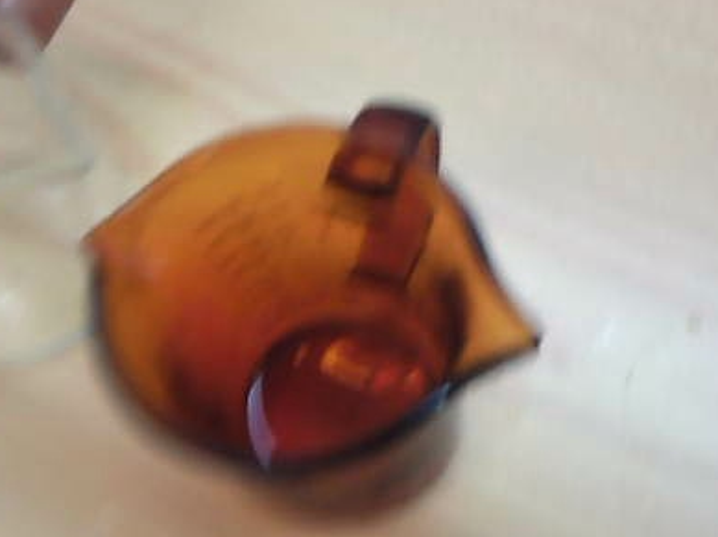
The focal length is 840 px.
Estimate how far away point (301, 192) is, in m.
0.134
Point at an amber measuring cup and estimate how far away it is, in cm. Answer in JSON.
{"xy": [311, 251], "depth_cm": 14.3}
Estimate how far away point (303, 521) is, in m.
0.169
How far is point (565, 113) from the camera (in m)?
0.195
